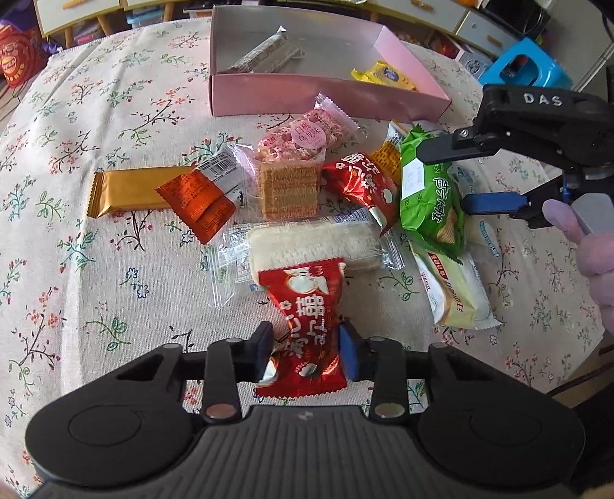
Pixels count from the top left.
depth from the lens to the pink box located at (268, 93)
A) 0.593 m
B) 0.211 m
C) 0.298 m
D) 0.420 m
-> B
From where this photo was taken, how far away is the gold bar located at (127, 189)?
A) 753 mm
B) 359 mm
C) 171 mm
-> C
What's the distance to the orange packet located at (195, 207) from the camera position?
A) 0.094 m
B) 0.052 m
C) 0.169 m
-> C
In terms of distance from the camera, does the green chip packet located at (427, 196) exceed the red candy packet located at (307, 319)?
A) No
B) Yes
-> B
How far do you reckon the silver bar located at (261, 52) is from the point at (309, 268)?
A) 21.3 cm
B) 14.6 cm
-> A
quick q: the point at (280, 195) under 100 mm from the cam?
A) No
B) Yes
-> A
